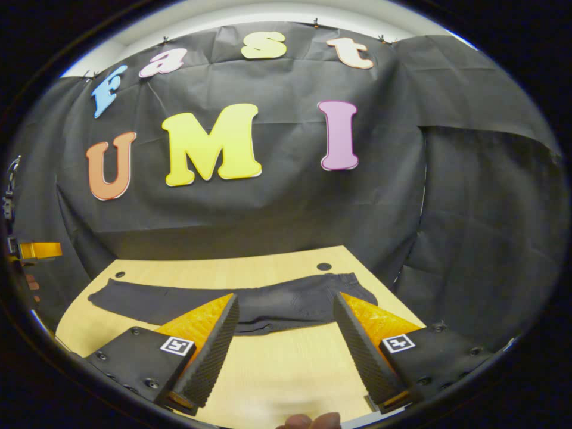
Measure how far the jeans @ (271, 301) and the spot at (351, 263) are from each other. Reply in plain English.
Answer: Around 355 millimeters.
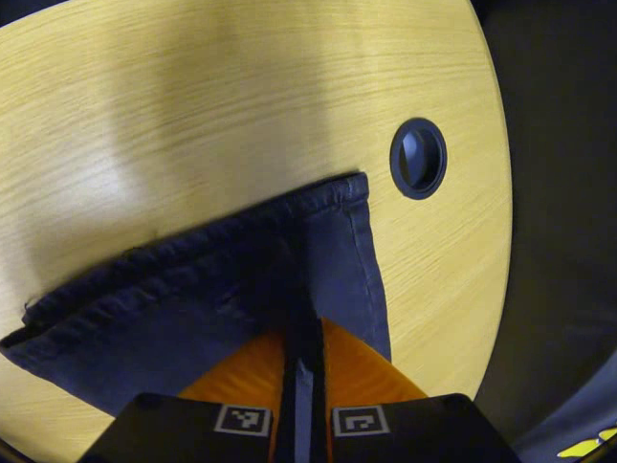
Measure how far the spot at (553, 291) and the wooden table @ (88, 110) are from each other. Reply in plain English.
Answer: Around 402 millimeters.
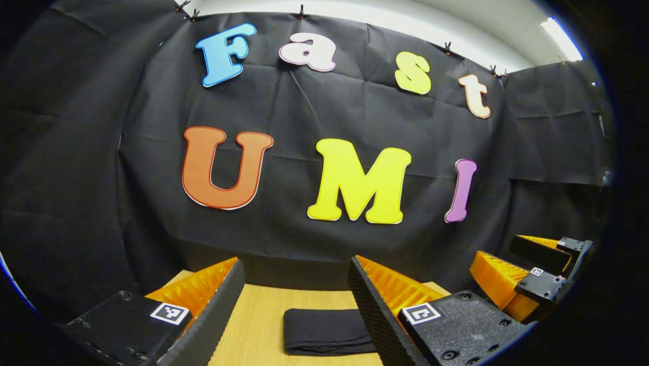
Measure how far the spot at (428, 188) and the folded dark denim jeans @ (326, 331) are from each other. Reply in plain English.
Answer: Around 650 millimeters.
